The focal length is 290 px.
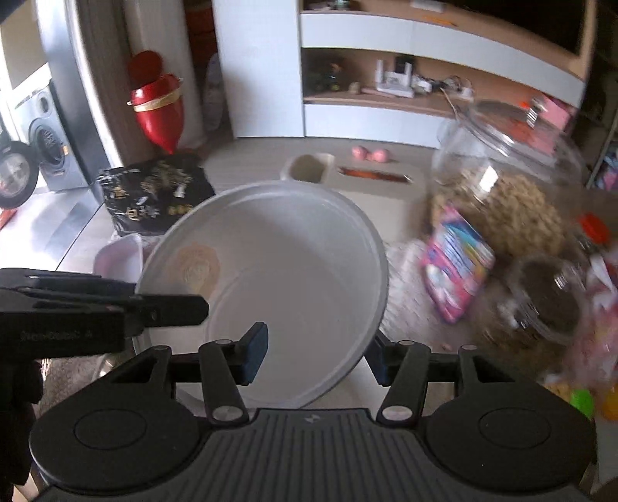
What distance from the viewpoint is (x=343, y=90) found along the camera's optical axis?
1.49 m

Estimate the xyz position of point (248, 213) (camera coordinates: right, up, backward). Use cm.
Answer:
(-4.1, 3.0, -17.7)

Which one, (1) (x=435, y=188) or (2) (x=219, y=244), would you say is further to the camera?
(1) (x=435, y=188)

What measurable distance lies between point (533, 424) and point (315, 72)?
177.6 cm

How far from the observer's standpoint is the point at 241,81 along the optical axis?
136.8cm

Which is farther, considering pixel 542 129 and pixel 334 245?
pixel 542 129

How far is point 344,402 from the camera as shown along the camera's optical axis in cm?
32.3

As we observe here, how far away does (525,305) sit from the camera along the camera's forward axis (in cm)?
25.1

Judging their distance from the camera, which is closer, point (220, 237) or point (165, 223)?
point (220, 237)

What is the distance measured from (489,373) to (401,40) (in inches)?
63.16

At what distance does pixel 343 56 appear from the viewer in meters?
1.42

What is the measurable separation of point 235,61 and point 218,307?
5.330 ft

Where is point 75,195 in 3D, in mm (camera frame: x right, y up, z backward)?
(-1631, 448, -1430)

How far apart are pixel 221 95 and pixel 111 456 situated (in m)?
2.00

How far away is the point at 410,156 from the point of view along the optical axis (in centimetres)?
147.8

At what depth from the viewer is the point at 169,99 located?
1.12 meters

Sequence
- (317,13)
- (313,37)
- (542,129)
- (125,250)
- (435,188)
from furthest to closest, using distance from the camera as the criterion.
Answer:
1. (313,37)
2. (317,13)
3. (125,250)
4. (435,188)
5. (542,129)

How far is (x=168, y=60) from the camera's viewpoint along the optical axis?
1135mm

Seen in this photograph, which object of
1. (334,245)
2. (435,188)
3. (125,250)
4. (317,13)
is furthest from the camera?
(317,13)

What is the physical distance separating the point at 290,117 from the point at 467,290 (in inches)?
59.15

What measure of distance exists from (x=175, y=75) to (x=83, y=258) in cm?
107.6

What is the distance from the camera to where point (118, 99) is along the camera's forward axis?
1.09 meters

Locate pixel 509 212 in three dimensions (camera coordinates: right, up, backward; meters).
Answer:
(0.290, 0.072, -0.350)
